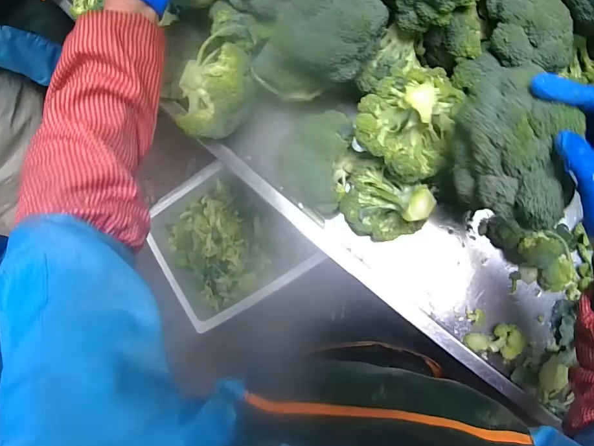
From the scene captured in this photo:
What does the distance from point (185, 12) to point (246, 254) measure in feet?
2.527

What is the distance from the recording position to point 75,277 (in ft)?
0.771

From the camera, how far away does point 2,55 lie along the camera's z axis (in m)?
0.704

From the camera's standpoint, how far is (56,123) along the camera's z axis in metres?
0.281

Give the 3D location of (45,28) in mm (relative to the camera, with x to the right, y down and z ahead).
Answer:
(-608, -437, 725)

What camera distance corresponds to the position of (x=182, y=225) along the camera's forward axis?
1285mm

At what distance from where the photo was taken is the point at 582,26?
385 millimetres

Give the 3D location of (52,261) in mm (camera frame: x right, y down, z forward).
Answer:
(-166, 32, 236)

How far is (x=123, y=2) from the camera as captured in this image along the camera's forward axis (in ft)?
1.041

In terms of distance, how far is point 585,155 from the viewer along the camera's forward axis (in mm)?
226

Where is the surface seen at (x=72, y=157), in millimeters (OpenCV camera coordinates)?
(-179, -46, 279)

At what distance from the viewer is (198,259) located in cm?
121.3

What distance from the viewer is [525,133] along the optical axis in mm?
270

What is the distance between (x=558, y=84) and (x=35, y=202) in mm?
419
